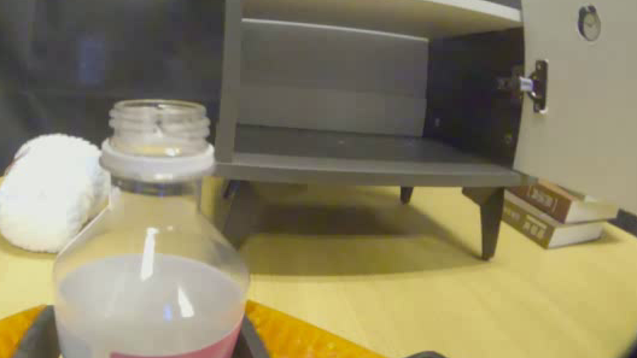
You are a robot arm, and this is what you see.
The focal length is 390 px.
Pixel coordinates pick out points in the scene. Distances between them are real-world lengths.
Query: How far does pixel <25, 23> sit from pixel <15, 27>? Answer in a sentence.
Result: Measured in 3D, the distance from pixel <15, 27> to pixel <25, 23> is 3.2 cm.
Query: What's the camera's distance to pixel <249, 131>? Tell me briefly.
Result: The range from the camera to pixel <249, 131> is 56.1 cm.
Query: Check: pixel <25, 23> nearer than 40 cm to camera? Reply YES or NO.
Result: NO
